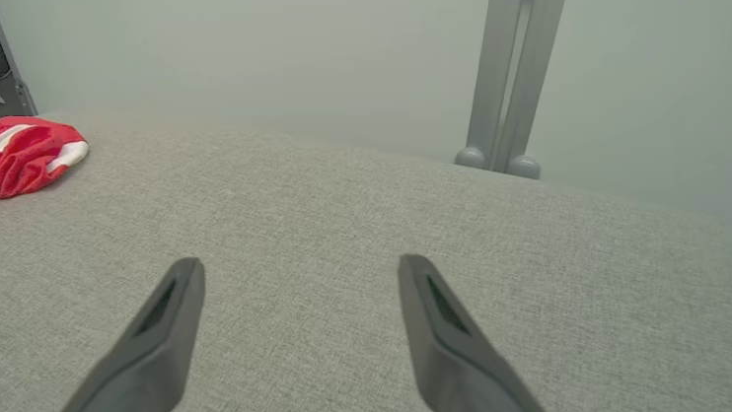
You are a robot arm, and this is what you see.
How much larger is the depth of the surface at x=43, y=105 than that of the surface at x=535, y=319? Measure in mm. roughly 751 mm
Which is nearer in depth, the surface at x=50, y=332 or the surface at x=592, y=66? the surface at x=50, y=332
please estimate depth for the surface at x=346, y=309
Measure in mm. roughly 252 mm
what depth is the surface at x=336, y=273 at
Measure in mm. roughly 276 mm
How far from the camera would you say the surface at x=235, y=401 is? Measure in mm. roughly 205 mm
